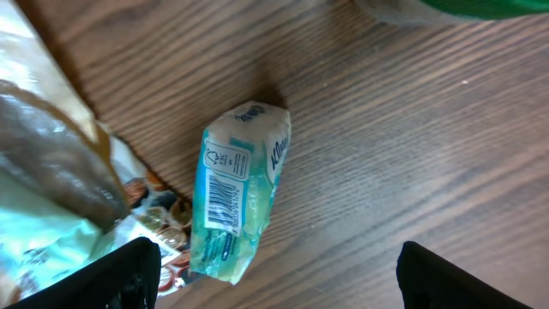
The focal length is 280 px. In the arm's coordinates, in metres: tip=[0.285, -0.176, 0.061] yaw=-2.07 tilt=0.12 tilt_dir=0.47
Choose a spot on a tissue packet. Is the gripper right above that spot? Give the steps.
Tissue packet: at (246, 136)
Going straight down, the gripper lands at: (286, 169)
Offset right in the picture ≈ -0.012 m
Offset up in the picture ≈ 0.035 m
Picture right, in the arm's axes = (cos(yaw), sin(yaw)) = (cos(-2.07), sin(-2.07)) = (-0.479, -0.878)
Picture up, in the arm's axes = (-sin(yaw), cos(yaw)) = (0.878, -0.479)
Move = offset right * picture right + offset up * picture up = -0.012 * (-0.479, -0.878) + 0.035 * (0.878, -0.479) = (0.036, -0.006) m
Target = tip + move = (0.285, -0.176) + (0.036, -0.006) = (0.321, -0.182) m
Distance to move = sqrt(0.036^2 + (-0.006)^2) = 0.036 m
Lined up (within 0.02 m)? 0.036 >= 0.02, so no
